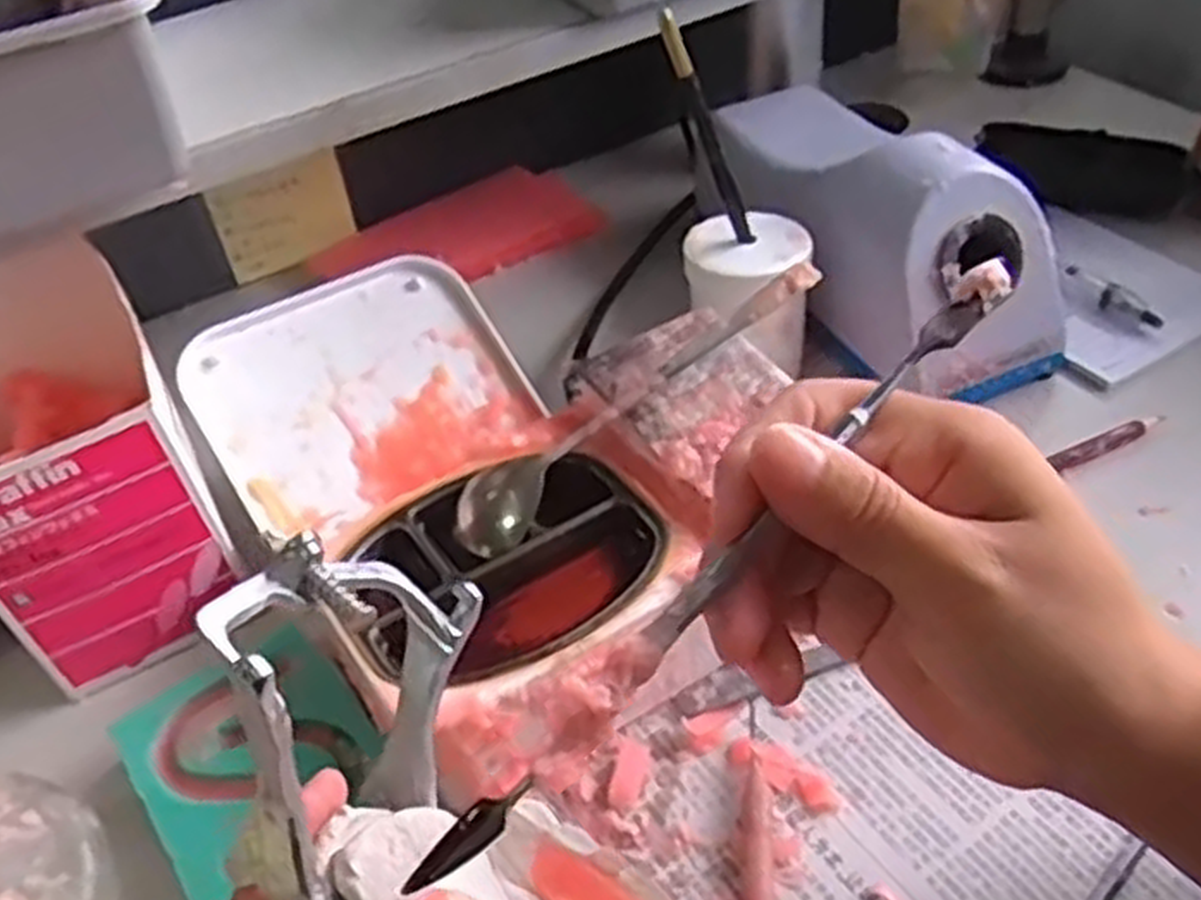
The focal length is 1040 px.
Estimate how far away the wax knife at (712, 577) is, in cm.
22.8
